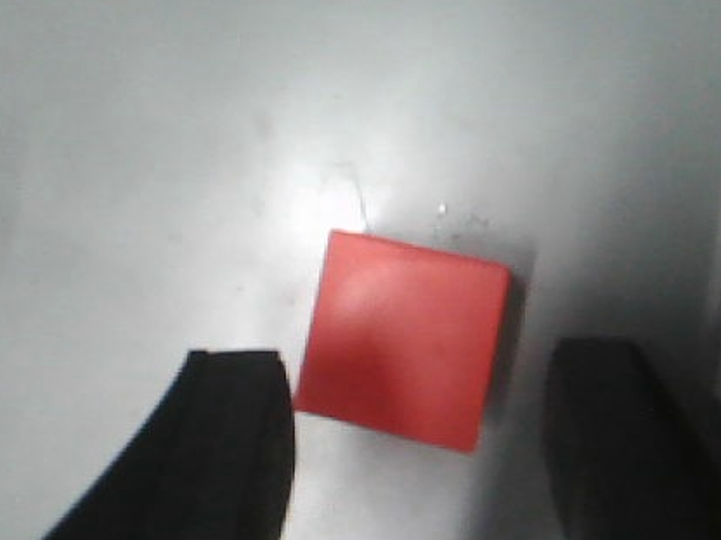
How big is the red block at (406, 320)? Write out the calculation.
True size ≈ 3.4 cm
Edge pixels: (383, 430), (422, 247)
Size in the image = √((422 - 383)² + (430 - 247)²) = 187 px
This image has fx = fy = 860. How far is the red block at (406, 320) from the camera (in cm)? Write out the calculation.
Distance = focal length · true size / size in the image = 860 · 3.4 / 187 = 15.6 cm
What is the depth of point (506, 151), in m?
0.198
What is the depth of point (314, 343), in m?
0.162
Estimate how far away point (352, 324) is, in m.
0.162
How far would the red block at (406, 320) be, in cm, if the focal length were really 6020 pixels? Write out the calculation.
Distance = focal length · true size / size in the image = 6020 · 3.4 / 187 = 109.5 cm
